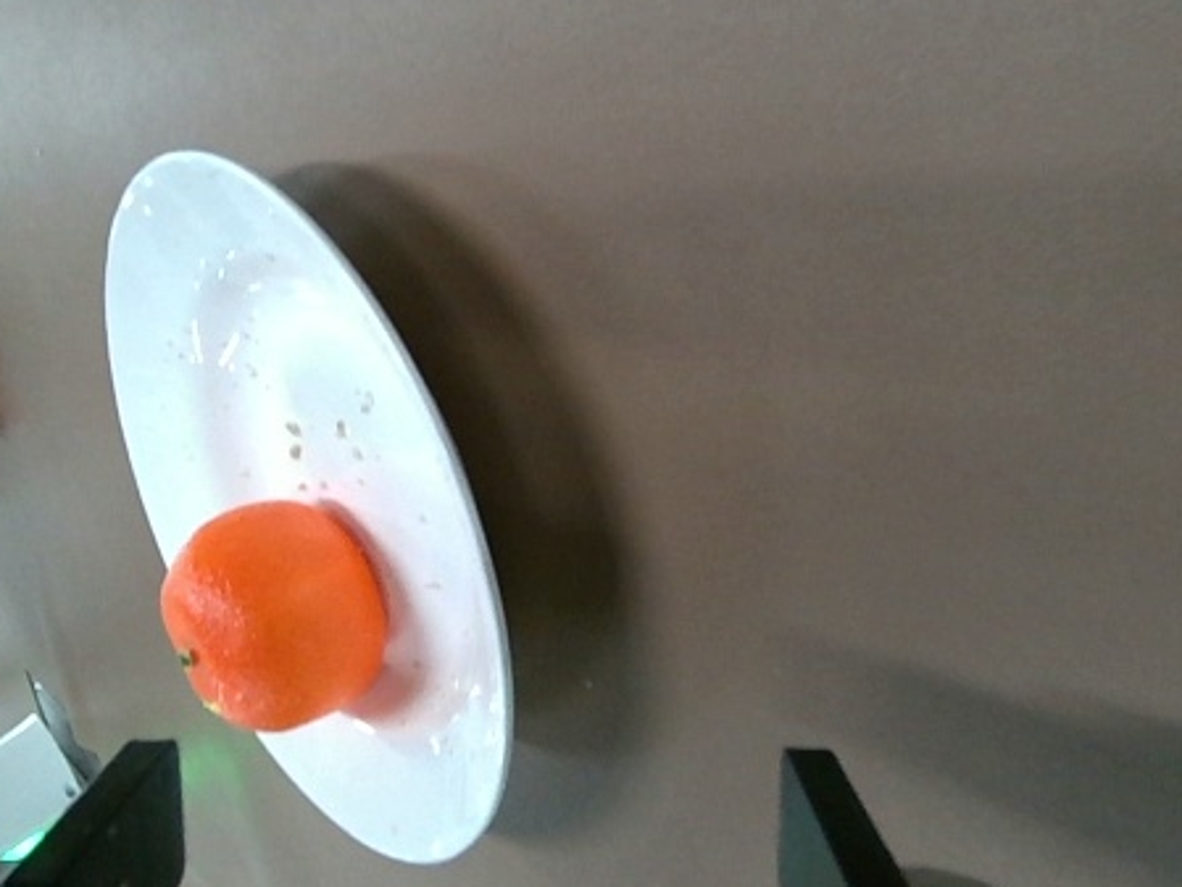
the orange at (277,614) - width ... 64 millimeters
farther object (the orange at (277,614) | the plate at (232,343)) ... The plate
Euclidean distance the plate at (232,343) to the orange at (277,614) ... 99 millimeters
